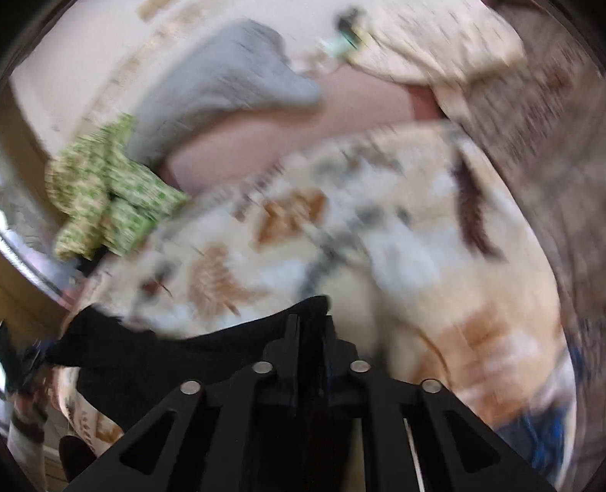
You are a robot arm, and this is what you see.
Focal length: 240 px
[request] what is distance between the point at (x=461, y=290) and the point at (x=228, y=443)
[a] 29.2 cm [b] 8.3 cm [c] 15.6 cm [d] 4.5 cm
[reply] [c] 15.6 cm
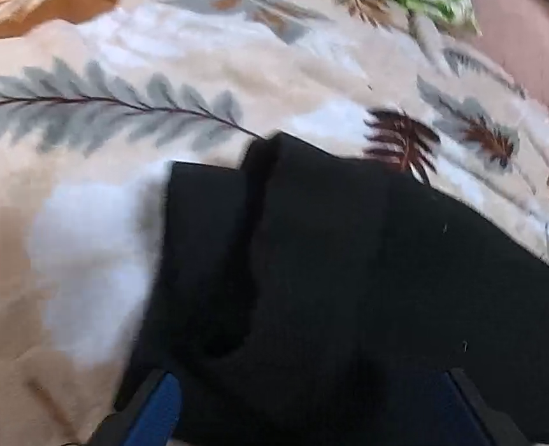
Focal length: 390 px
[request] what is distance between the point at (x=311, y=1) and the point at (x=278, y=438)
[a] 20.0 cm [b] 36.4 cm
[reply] [b] 36.4 cm
